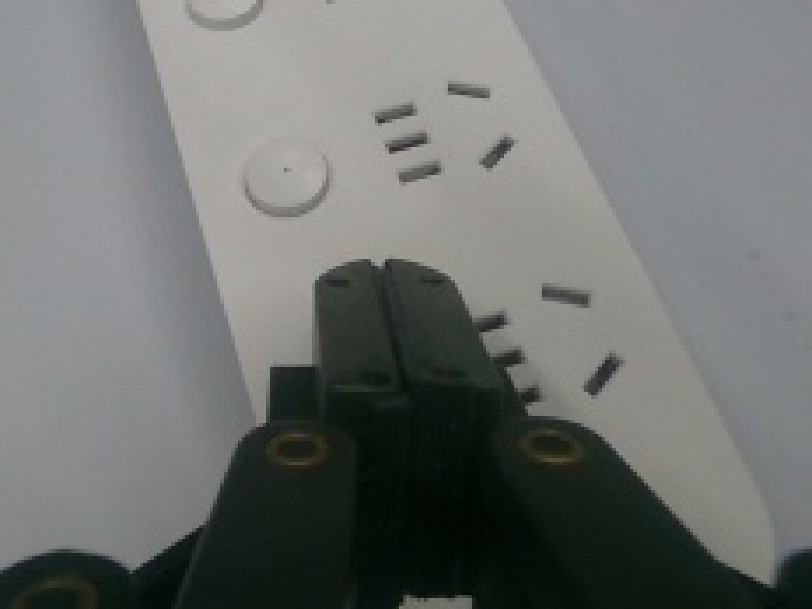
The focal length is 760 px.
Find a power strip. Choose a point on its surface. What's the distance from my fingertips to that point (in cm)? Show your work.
Where the fingertips would meet: at (356, 320), depth ≈ 11.2 cm
Power strip: at (376, 141), depth ≈ 13.3 cm
Forward = object depth - fingertip depth = 13.3 - 11.2 = 2.1 cm
Right of the fingertips ≈ 0.5 cm
Down from the fingertips ≈ -3.0 cm
Distance = √(forward² + right² + down²) = √(2.1² + 0.5² + (-3.0)²) = 3.7 cm
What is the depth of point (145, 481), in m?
0.14
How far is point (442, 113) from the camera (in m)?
0.14
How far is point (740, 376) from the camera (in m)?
0.15
